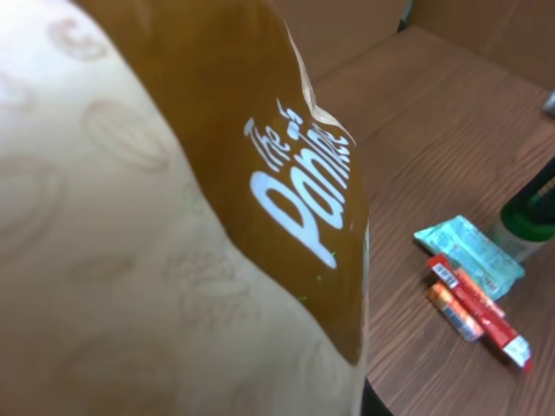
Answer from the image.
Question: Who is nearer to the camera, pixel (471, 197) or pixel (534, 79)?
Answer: pixel (471, 197)

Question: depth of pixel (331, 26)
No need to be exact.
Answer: 0.67 metres

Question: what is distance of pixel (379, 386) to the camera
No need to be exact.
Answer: 0.42 metres

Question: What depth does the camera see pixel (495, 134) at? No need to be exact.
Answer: 0.69 metres

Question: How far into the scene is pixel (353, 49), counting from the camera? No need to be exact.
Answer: 0.77 metres

